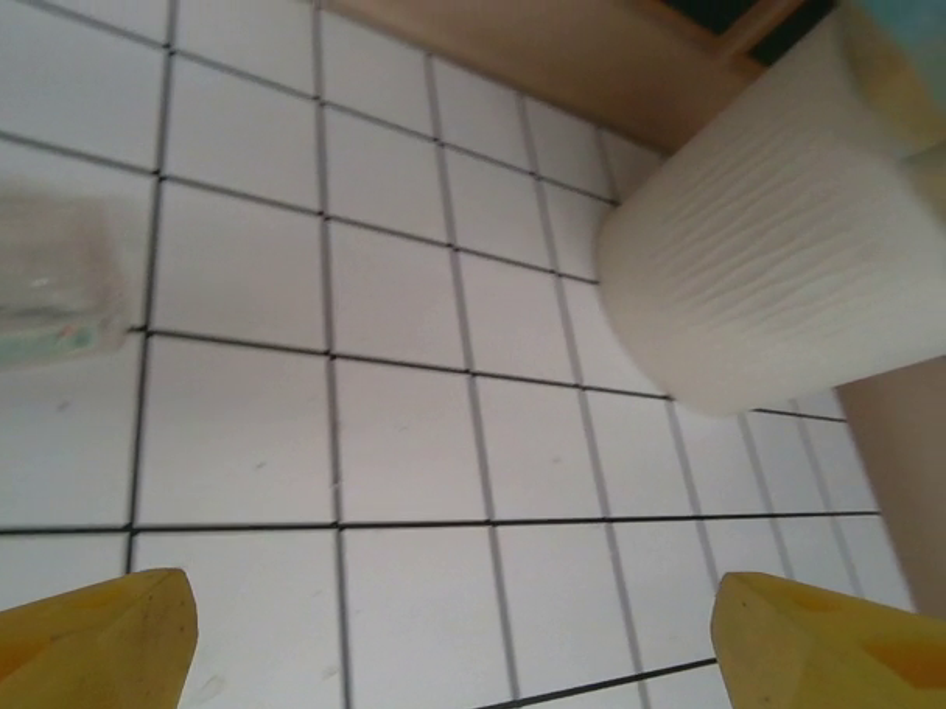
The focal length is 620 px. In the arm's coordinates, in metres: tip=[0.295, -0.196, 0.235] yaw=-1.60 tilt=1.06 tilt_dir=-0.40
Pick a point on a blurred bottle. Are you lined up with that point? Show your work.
Blurred bottle: pixel (28, 286)
Spot straight below the gripper: (168, 662)
Error right in the image ≈ -0.096 m
Error up in the image ≈ 0.159 m
Image right, in the arm's axes = (cos(yaw), sin(yaw)) = (cos(-1.60), sin(-1.60)) = (-0.029, -1.000)
Image up, in the arm's axes = (-sin(yaw), cos(yaw)) = (1.000, -0.029)
Move = error right × image right + error up × image up = -0.096 × (-0.029, -1.000) + 0.159 × (1.000, -0.029) = (0.162, 0.091) m
New position = tip + move = (0.295, -0.196) + (0.162, 0.091) = (0.457, -0.105) m
Distance to move = √(0.162² + 0.091²) = 0.186 m
Lined up (within 0.02 m)? 0.186 ≥ 0.02, so no
